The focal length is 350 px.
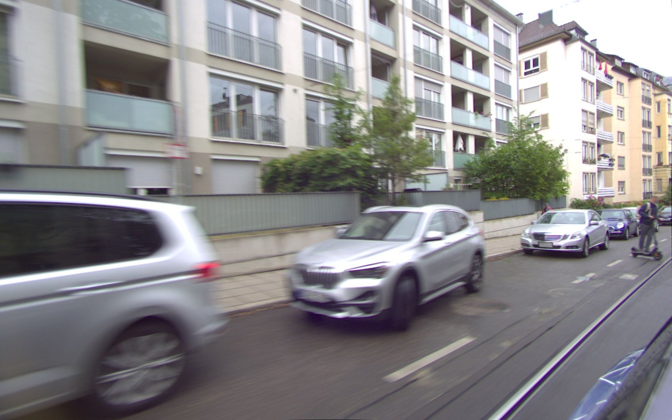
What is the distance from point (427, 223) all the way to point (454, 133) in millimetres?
18178

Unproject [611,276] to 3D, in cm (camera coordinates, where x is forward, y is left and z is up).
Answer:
(745, -600, -145)

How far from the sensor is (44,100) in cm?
879

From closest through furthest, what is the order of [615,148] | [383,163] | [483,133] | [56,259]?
1. [56,259]
2. [383,163]
3. [483,133]
4. [615,148]

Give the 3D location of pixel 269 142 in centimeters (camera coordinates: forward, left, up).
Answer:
(1306, 234, 229)

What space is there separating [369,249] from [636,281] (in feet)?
19.6

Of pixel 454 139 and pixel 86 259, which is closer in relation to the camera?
pixel 86 259

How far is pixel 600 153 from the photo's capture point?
3656cm

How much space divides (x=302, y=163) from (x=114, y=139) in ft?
17.8

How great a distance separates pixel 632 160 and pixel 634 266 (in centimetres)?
4473

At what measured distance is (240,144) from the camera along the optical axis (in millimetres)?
12328

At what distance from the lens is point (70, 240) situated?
2475mm

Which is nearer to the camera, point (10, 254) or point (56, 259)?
point (10, 254)

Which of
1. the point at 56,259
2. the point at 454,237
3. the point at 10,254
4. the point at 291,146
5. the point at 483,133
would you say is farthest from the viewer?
the point at 483,133

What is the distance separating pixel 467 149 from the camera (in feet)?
78.4

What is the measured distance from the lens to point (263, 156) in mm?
12933

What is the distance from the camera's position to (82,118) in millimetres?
9804

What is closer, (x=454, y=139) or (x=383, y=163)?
(x=383, y=163)

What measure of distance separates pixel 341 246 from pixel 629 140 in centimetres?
5158

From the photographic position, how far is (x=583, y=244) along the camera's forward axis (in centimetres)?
1059

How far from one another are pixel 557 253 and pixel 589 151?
27.5 m

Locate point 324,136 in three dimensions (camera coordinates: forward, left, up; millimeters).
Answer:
(15099, 294, 2919)

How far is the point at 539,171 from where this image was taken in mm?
19283
